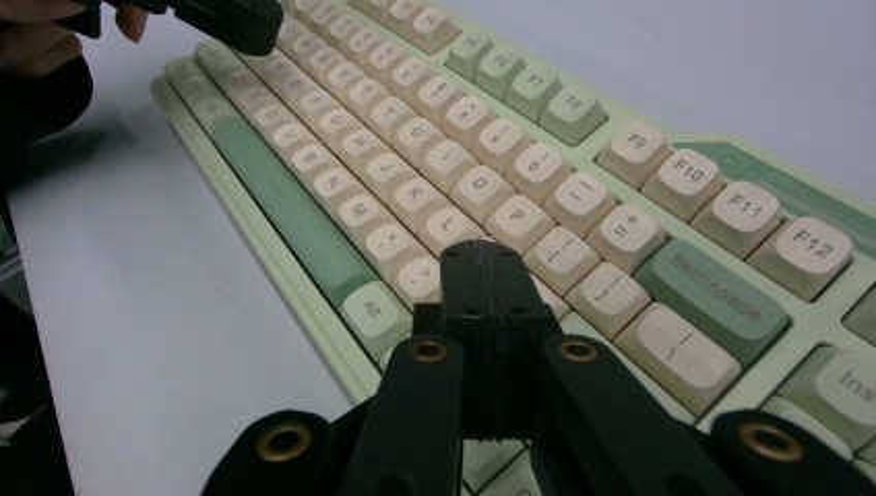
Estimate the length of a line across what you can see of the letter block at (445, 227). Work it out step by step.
Actual size ≈ 1.8 cm
Edges: (420, 236), (469, 220)
Apparent size = √((469 - 420)² + (236 - 220)²) = 52 px
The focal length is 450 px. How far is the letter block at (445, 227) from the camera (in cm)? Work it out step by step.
Distance from the camera = focal length × actual size / apparent size = 450 × 1.8 / 52 = 15.6 cm
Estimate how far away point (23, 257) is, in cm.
22.2
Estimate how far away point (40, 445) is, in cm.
26.0
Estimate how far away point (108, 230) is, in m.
0.22
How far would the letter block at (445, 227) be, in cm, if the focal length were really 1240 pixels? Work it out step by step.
Distance from the camera = focal length × actual size / apparent size = 1240 × 1.8 / 52 = 42.9 cm
